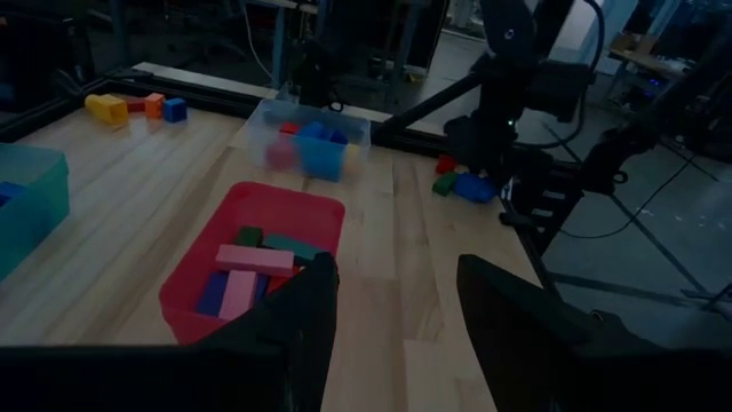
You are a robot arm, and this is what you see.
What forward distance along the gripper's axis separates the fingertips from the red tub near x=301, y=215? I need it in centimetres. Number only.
30.8
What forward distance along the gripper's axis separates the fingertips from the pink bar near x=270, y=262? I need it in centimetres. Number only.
23.3
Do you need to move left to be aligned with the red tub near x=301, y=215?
yes
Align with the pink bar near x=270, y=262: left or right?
left
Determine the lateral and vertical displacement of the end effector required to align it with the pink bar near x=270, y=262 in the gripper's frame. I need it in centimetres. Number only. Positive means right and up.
-10.9, -12.1
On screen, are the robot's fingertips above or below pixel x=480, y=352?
above
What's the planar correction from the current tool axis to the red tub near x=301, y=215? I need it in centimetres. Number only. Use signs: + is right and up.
-9.0, -9.9
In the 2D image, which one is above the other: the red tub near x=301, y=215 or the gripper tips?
the red tub near x=301, y=215
